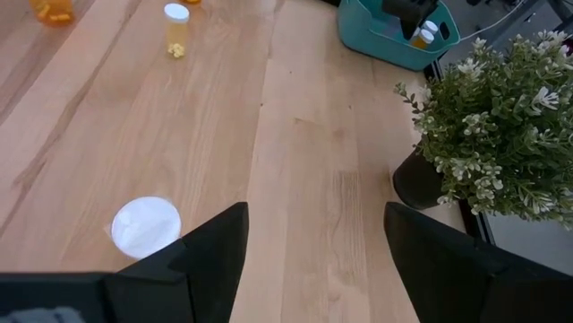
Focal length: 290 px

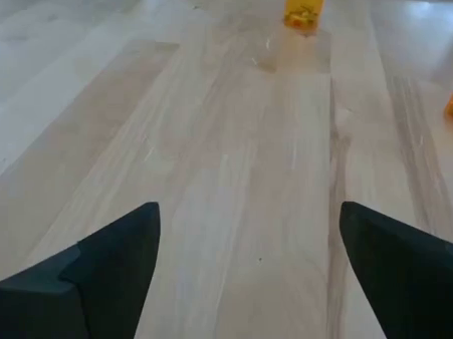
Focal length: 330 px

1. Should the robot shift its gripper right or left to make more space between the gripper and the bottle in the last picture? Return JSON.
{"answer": "left"}
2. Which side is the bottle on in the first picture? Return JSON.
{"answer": "left"}
